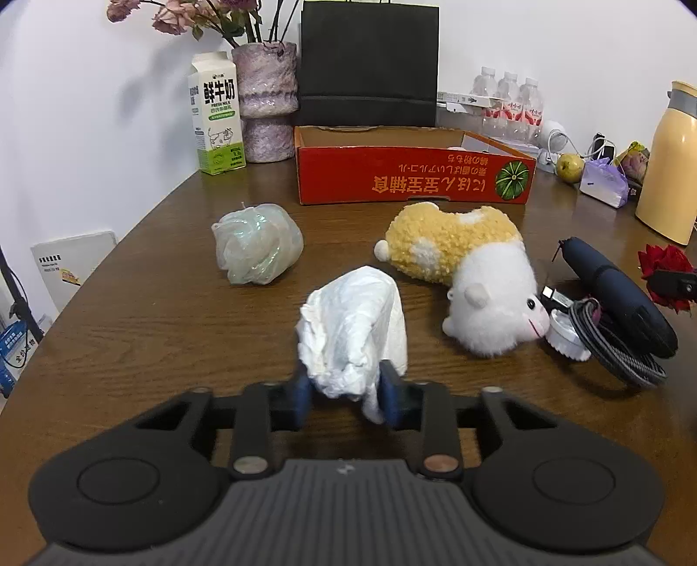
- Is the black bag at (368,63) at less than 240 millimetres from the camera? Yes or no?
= no
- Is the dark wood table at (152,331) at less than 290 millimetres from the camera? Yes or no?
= yes
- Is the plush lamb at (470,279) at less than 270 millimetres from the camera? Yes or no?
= yes
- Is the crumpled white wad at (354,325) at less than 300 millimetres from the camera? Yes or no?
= yes
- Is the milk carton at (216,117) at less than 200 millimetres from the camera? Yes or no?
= no
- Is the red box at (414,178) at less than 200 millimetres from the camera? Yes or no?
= no
